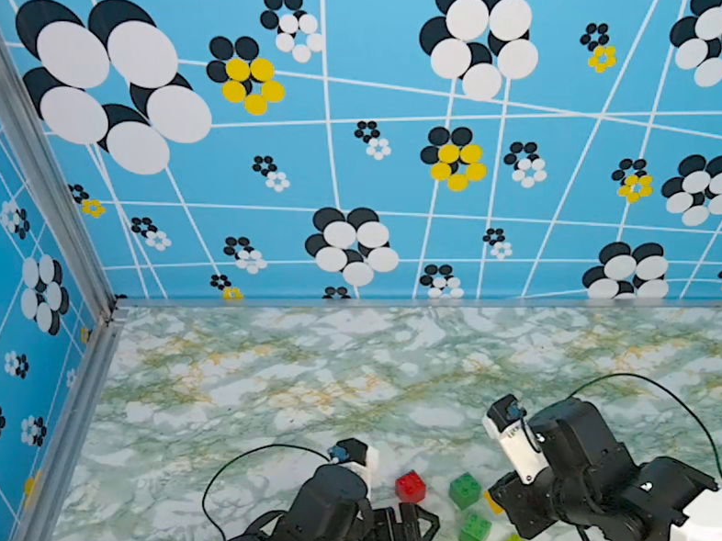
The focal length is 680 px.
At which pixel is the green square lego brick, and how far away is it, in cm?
(465, 489), 95.4 cm
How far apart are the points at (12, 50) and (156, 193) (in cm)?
26.6
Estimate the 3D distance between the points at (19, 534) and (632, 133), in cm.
109.1
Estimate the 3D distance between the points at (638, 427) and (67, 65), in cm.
98.5
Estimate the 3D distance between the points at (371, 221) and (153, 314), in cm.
42.8
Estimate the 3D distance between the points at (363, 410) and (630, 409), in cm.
42.9
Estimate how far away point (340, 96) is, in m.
0.976
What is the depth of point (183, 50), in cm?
92.4
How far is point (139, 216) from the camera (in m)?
1.140
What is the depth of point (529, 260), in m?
1.210
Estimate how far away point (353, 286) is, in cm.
125.4
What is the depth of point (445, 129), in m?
1.014
